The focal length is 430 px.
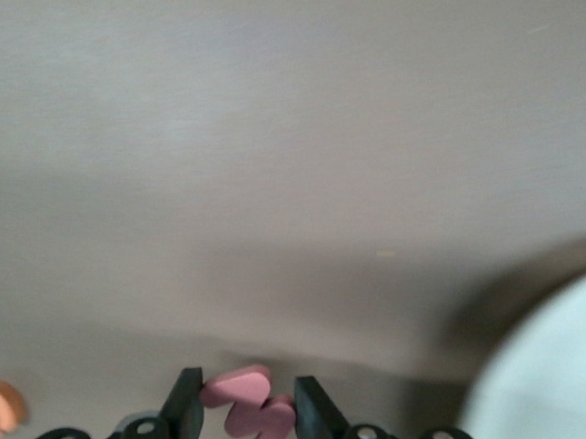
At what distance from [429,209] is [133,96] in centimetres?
13.4

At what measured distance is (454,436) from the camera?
108mm

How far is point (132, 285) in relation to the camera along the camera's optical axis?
0.619ft

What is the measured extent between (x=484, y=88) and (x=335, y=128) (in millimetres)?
63

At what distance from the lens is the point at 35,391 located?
0.636 feet

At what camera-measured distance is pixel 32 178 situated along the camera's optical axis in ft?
0.612

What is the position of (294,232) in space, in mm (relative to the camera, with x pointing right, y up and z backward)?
(0, -6, -185)

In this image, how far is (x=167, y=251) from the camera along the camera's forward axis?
187 millimetres

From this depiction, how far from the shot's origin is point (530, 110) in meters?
0.179

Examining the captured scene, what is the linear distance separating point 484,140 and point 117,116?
0.507 feet

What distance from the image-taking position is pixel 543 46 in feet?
0.582

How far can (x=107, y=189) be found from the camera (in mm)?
186

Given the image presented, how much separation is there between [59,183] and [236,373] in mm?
114

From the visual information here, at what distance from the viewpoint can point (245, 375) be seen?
0.147m

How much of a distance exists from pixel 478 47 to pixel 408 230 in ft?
0.260

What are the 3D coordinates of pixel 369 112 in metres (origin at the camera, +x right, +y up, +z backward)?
(0.032, 0.044, -0.181)

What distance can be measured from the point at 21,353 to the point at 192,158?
122 mm

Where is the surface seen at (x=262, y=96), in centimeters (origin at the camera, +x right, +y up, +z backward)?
(-1.3, 5.1, -18.2)
